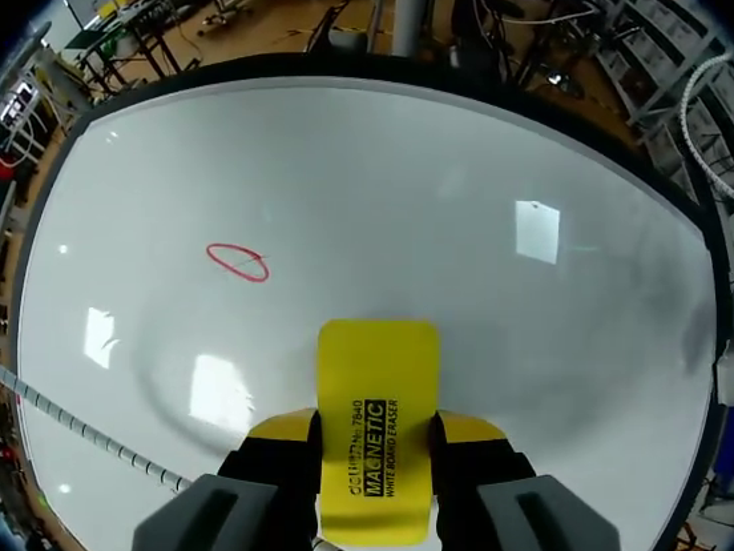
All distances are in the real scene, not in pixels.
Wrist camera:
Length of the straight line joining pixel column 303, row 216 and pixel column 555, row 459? approx. 20.8cm
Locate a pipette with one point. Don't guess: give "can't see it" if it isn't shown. can't see it
